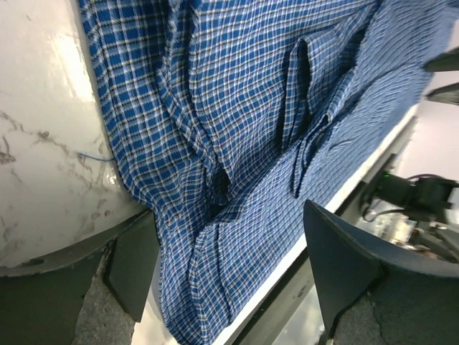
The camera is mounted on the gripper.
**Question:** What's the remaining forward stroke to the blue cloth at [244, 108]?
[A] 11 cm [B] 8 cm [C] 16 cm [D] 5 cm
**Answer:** [D] 5 cm

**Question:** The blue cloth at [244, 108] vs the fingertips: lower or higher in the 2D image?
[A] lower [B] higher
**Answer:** [B] higher

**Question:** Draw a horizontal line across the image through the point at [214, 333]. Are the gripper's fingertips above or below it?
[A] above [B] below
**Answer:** [A] above

